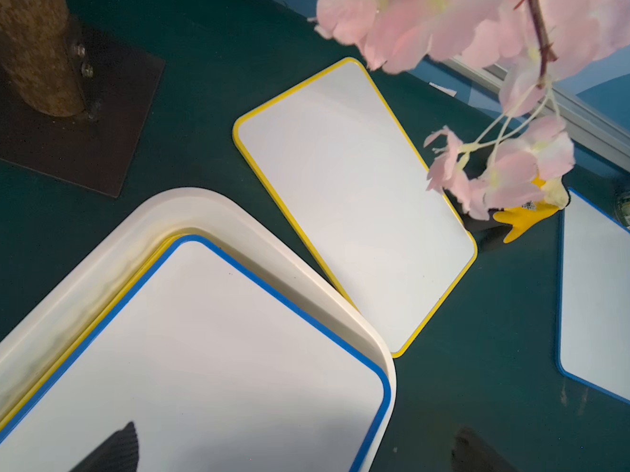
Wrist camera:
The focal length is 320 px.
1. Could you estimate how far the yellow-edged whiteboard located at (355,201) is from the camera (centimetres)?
37.4
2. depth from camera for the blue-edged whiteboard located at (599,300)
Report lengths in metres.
0.547
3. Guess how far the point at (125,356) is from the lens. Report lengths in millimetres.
220
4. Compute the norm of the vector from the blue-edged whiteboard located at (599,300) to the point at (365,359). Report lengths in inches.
19.9
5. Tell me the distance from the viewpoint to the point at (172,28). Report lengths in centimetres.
32.1
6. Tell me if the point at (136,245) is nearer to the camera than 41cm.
yes
